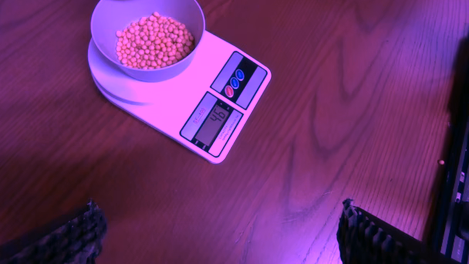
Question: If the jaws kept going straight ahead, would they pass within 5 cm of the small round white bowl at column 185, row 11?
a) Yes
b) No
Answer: b

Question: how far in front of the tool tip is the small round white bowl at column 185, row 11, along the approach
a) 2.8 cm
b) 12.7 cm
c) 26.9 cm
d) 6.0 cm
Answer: c

